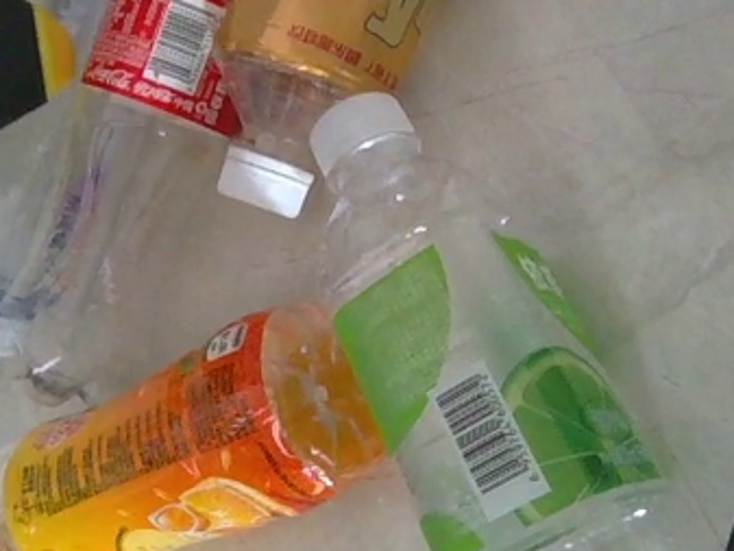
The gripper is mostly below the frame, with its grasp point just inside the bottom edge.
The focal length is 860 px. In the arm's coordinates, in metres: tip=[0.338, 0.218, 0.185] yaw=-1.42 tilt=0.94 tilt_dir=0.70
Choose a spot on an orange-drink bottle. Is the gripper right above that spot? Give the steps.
Orange-drink bottle: pixel (192, 447)
Spot straight below the gripper: (631, 514)
Offset right in the picture ~ -0.119 m
Offset up in the picture ~ 0.018 m
Picture right, in the arm's axes = (cos(yaw), sin(yaw)) = (cos(-1.42), sin(-1.42)) = (0.150, -0.989)
Picture up, in the arm's axes = (-sin(yaw), cos(yaw)) = (0.989, 0.150)
Move = offset right * picture right + offset up * picture up = -0.119 * (0.150, -0.989) + 0.018 * (0.989, 0.150) = (0.000, 0.120) m
New position = tip + move = (0.338, 0.218) + (0.000, 0.120) = (0.338, 0.338) m
Distance to move = sqrt(0.000**2 + 0.120**2) = 0.120 m
Lined up (within 0.02 m)? 0.120 >= 0.02, so no
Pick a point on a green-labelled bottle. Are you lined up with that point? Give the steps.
Green-labelled bottle: pixel (497, 414)
Spot straight below the gripper: (631, 514)
Offset right in the picture ~ -0.025 m
Offset up in the picture ~ 0.023 m
Picture right, in the arm's axes = (cos(yaw), sin(yaw)) = (cos(-1.42), sin(-1.42)) = (0.150, -0.989)
Picture up, in the arm's axes = (-sin(yaw), cos(yaw)) = (0.989, 0.150)
Move = offset right * picture right + offset up * picture up = -0.025 * (0.150, -0.989) + 0.023 * (0.989, 0.150) = (0.019, 0.028) m
New position = tip + move = (0.338, 0.218) + (0.019, 0.028) = (0.357, 0.246) m
Distance to move = sqrt(0.019**2 + 0.028**2) = 0.034 m
Lined up (within 0.02 m)? 0.034 >= 0.02, so no
